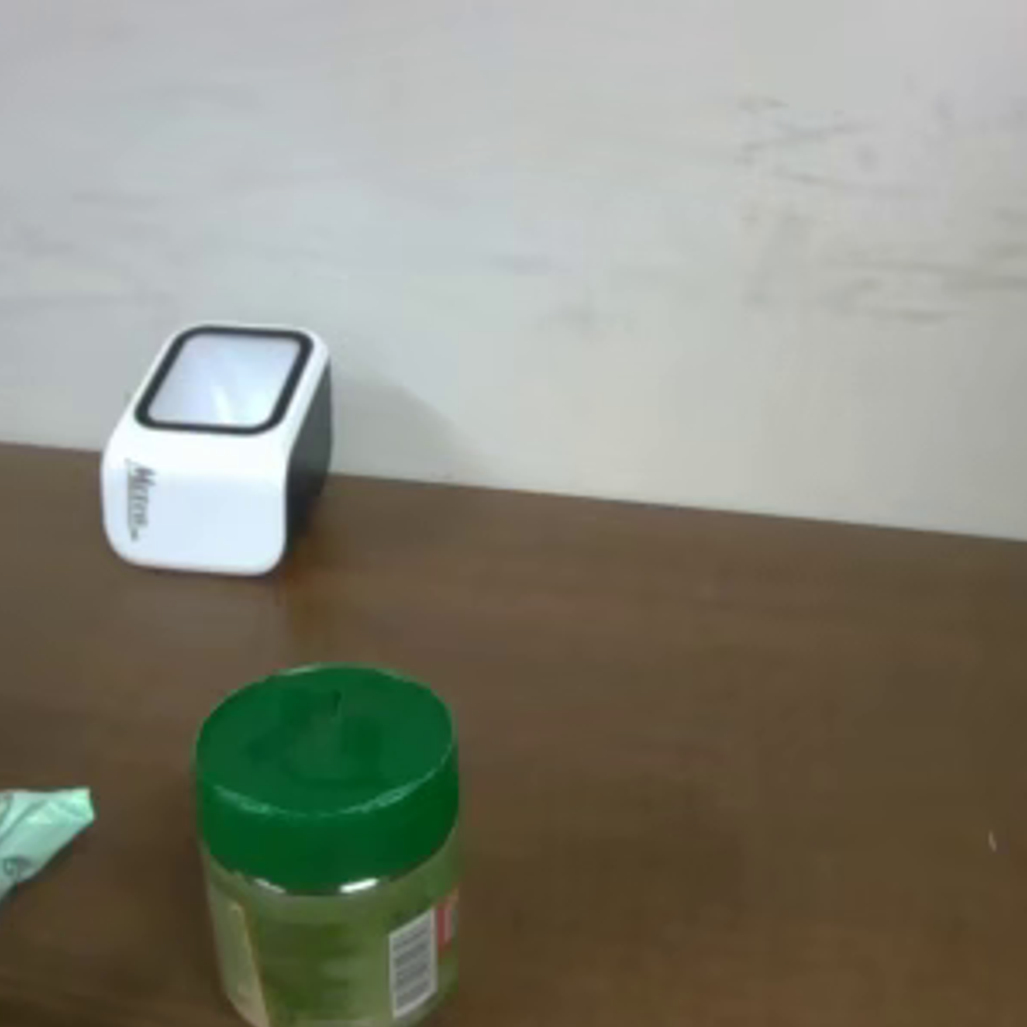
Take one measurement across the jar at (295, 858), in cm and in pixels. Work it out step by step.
True size ≈ 6.1 cm
Opposite edges: (205, 858), (456, 858)
Size in pixels = 456 - 205 = 251 px
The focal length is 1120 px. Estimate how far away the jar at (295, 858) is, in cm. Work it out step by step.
Distance from the camera = focal length · true size / size in pixels = 1120 · 6.1 / 251 = 27.2 cm
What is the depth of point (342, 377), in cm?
63.1
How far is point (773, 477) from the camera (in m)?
0.611
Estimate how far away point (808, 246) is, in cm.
55.1
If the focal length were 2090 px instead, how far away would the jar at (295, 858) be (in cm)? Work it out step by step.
Distance from the camera = focal length · true size / size in pixels = 2090 · 6.1 / 251 = 50.8 cm
